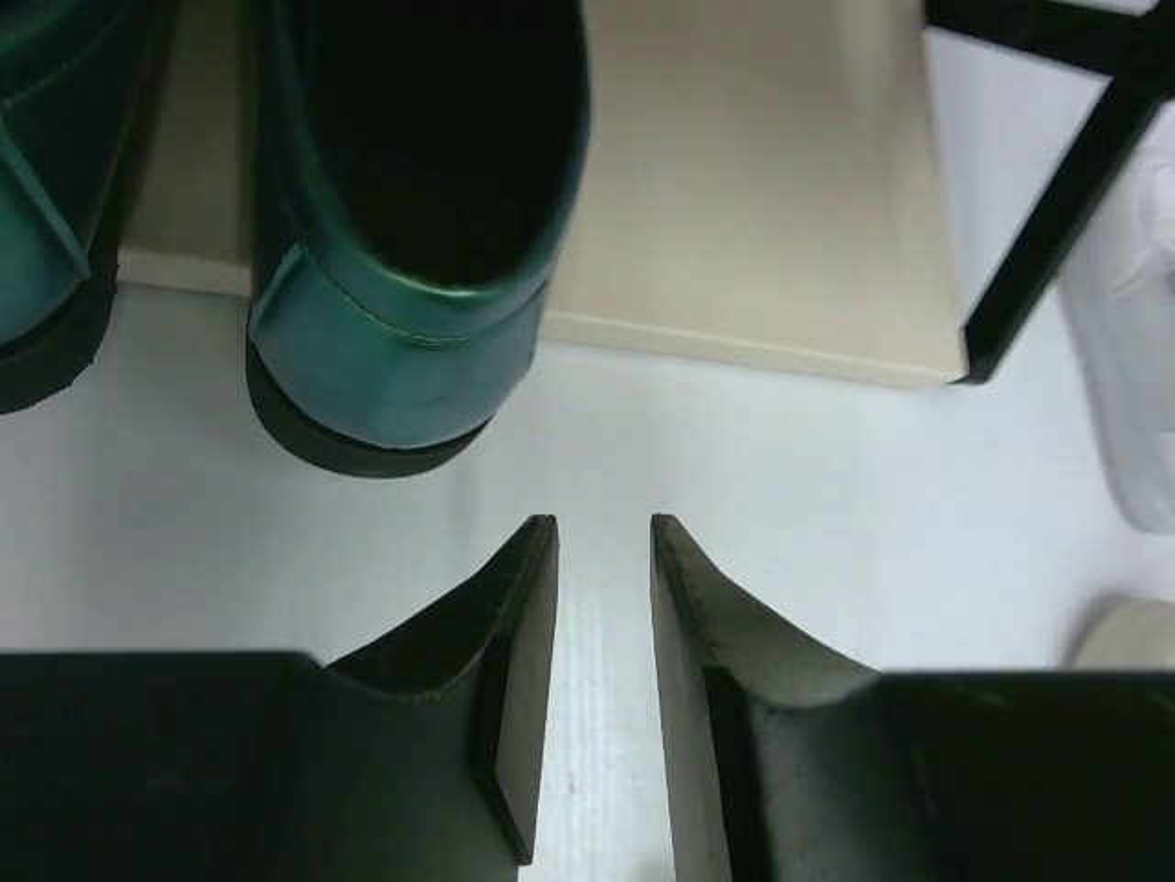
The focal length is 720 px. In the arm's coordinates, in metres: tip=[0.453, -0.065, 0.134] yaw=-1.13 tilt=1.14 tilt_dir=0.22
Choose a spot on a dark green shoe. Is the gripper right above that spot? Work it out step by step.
Dark green shoe: pixel (76, 56)
Spot straight below the gripper: (462, 564)
Offset right in the image ≈ -0.102 m
Offset up in the image ≈ 0.079 m
Image right, in the arm's axes = (cos(yaw), sin(yaw)) = (cos(-1.13), sin(-1.13)) = (0.427, -0.904)
Image up, in the arm's axes = (-sin(yaw), cos(yaw)) = (0.904, 0.427)
Move = offset right · image right + offset up · image up = -0.102 · (0.427, -0.904) + 0.079 · (0.904, 0.427) = (0.028, 0.126) m
Target = tip + move = (0.453, -0.065) + (0.028, 0.126) = (0.481, 0.061) m
Length of the move = √(0.028² + 0.126²) = 0.129 m
Lined up (within 0.02 m)? 0.129 ≥ 0.02, so no
